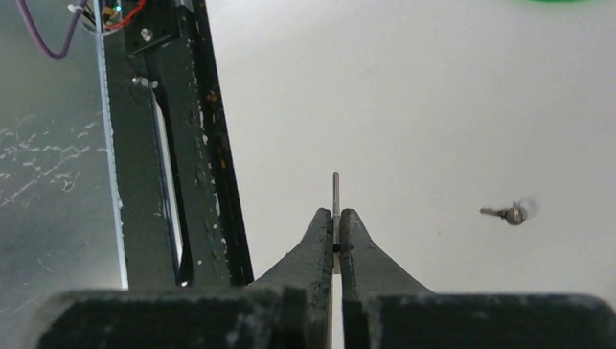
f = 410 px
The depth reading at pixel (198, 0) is 494 mm.
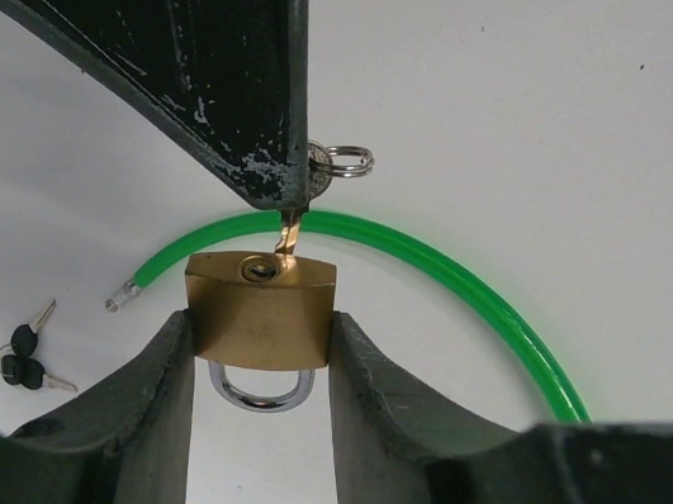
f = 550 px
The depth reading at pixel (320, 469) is 293 mm.
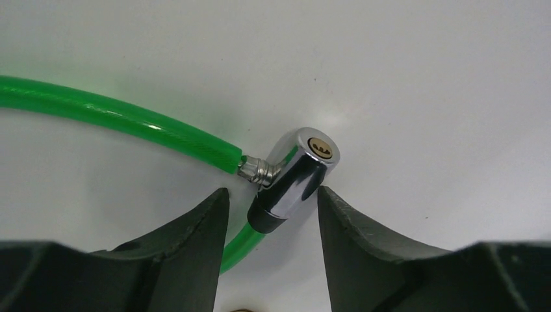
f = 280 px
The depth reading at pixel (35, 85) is 98 mm.
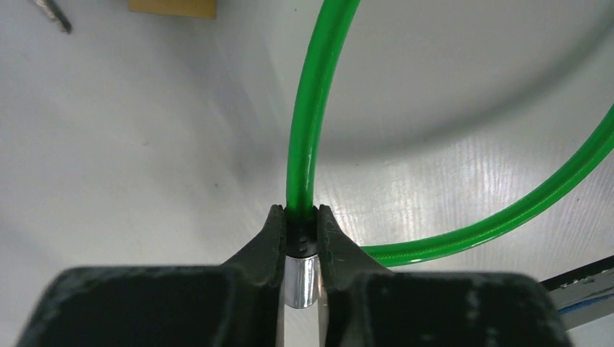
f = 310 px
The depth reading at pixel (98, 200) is 166 mm.
